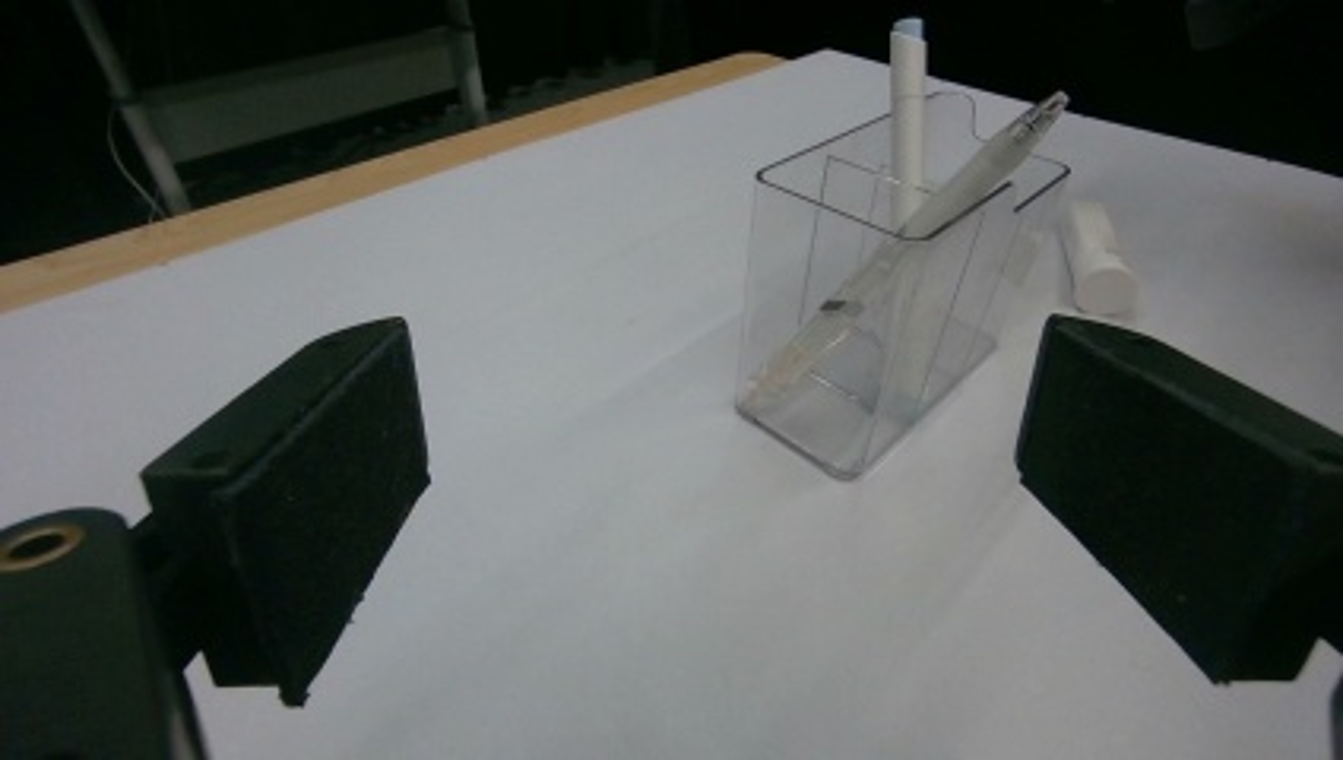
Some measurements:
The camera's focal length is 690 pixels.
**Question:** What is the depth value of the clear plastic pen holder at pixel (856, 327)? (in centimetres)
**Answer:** 21.9

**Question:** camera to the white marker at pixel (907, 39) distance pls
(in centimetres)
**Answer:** 25.0

